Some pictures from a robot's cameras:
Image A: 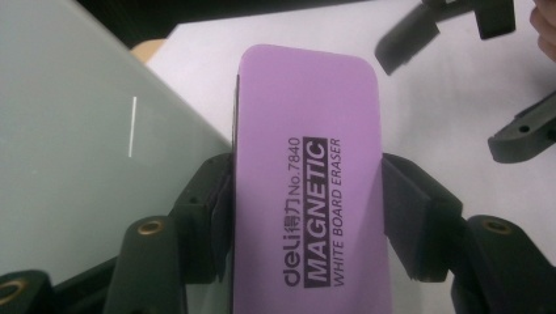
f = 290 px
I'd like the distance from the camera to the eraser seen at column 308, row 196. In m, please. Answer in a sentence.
The camera is 0.080 m from the eraser seen at column 308, row 196.
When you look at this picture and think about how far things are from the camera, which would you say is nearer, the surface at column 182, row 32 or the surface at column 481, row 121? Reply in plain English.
The surface at column 481, row 121, by the look of it.
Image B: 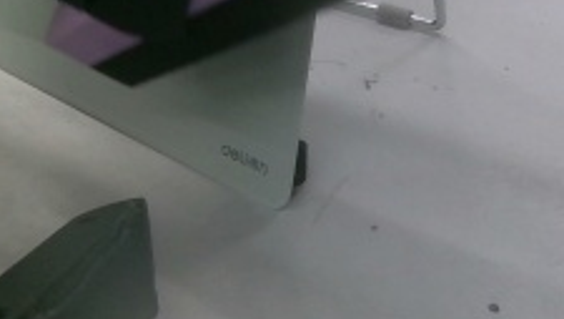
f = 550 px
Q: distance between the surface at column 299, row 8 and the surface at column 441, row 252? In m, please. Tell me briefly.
Close to 0.089 m.
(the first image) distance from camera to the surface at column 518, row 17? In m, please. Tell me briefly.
Estimated at 0.270 m.
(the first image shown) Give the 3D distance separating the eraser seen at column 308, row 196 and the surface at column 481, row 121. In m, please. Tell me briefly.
Somewhere around 0.194 m.
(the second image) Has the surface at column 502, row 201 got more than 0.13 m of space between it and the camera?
Yes
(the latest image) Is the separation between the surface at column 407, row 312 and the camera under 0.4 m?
Yes
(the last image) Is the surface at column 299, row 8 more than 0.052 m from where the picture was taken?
Yes
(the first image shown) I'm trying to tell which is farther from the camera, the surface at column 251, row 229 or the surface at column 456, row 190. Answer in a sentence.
That's the surface at column 456, row 190.
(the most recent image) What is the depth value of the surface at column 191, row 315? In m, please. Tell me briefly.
0.161 m, roughly.
